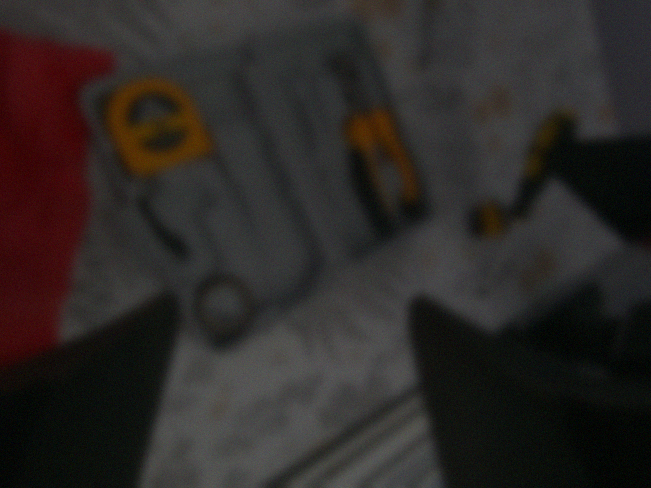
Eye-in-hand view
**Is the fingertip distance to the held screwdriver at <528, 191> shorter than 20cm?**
No

